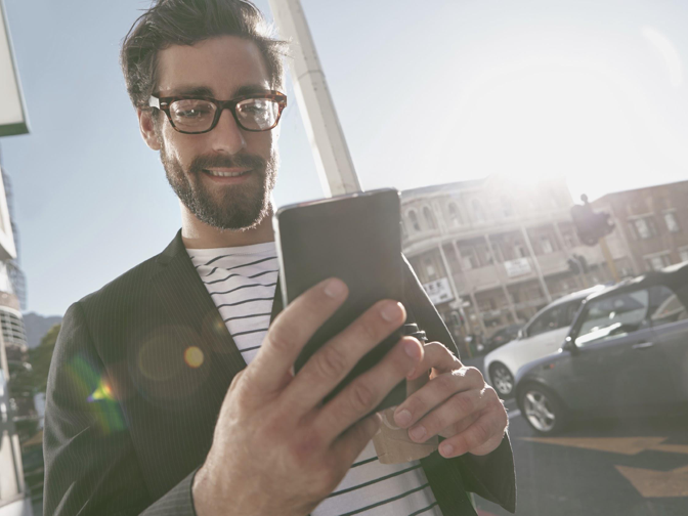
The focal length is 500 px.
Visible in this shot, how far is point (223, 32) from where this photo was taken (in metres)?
1.70

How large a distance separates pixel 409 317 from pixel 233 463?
30.1 inches

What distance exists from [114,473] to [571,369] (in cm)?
618

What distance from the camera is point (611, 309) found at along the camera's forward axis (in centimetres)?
607

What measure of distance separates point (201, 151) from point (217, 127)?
88mm

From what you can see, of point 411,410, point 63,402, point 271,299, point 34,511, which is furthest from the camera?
point 34,511

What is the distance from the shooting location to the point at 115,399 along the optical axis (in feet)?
4.16

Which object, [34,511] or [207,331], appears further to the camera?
[34,511]

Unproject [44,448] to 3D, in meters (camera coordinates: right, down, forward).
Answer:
(-0.76, 0.49, 1.26)

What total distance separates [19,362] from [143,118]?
112ft

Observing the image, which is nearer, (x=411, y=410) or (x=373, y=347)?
(x=373, y=347)

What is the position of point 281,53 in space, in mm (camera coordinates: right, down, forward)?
(-248, -804, 1977)

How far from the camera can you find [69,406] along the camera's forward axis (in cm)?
123

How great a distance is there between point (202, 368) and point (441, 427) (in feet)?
2.07

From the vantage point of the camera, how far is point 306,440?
71 centimetres

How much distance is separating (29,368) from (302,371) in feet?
128

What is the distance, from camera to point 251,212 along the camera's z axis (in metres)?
1.57

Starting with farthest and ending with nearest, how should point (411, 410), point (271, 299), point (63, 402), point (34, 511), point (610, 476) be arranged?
1. point (34, 511)
2. point (610, 476)
3. point (271, 299)
4. point (63, 402)
5. point (411, 410)

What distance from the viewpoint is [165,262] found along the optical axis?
1.58m

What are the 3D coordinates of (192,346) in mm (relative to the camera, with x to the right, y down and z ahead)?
(-408, 239, 1350)

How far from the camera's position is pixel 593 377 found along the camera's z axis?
6071 mm

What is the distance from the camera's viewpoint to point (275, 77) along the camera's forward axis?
6.10ft

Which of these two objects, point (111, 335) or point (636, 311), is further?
point (636, 311)
